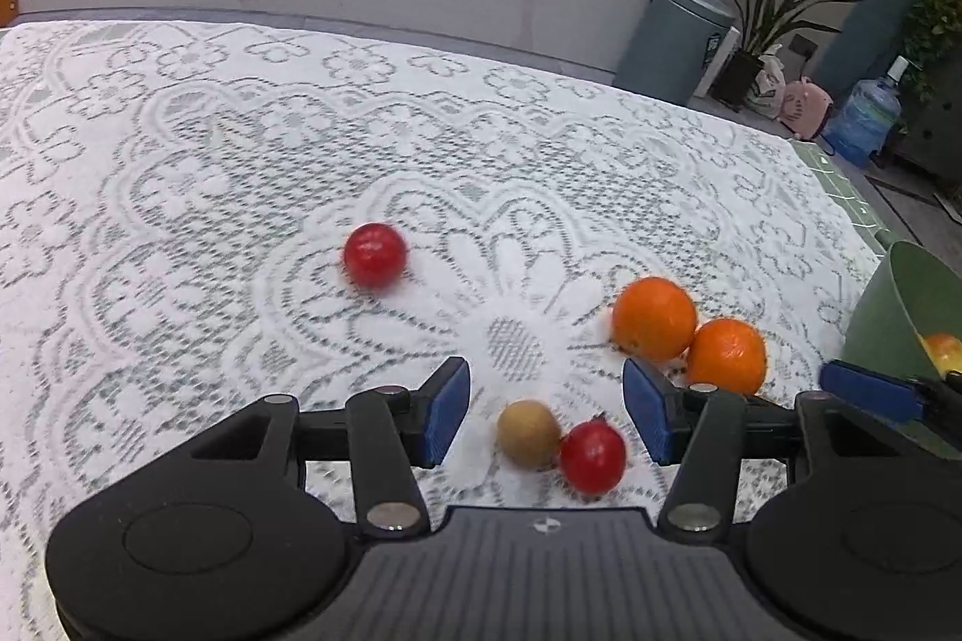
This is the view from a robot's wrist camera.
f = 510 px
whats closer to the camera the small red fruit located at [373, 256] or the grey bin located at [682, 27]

The small red fruit

